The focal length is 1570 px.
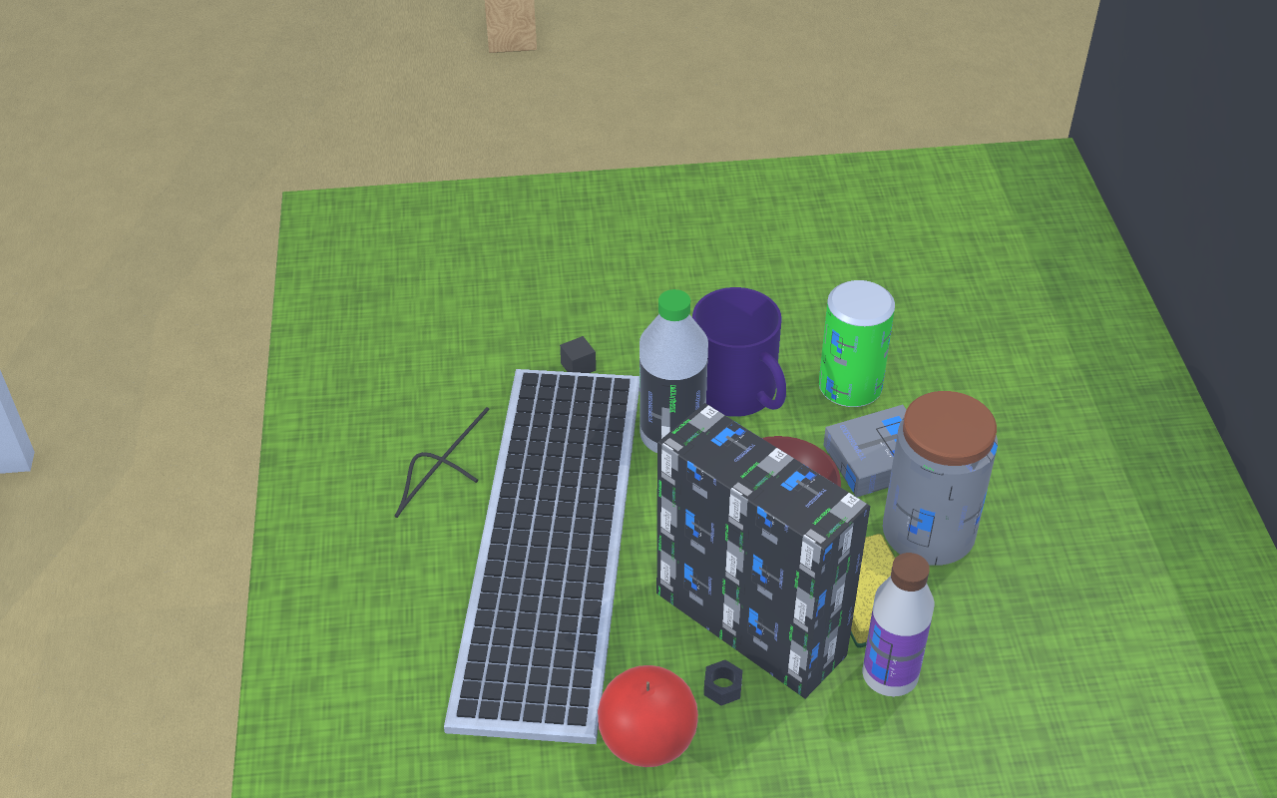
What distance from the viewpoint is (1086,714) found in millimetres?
1354

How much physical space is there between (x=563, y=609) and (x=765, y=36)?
245.4 cm

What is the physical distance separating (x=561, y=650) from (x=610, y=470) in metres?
0.216

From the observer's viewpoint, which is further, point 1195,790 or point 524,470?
point 524,470

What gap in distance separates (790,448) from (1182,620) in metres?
0.394

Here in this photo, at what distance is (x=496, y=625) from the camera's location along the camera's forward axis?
140.2 centimetres

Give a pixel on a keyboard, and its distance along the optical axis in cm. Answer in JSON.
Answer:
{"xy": [548, 562], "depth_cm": 145.2}

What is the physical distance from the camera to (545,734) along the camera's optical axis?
1.329m

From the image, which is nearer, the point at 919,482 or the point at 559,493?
the point at 919,482

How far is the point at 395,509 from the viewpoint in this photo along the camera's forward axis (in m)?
1.519

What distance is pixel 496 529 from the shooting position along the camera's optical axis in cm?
147.9

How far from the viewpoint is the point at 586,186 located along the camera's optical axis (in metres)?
1.868

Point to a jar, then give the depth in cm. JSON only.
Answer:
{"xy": [940, 476], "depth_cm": 137.2}

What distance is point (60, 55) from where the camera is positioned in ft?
11.724

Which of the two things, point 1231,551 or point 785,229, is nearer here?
point 1231,551

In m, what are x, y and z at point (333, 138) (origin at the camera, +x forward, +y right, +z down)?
(3.349, -0.651, -0.557)

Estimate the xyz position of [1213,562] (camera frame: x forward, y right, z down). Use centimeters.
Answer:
(146.9, 53.9, 15.3)

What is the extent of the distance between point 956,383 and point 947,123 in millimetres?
1865

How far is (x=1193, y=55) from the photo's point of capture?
5.161 feet
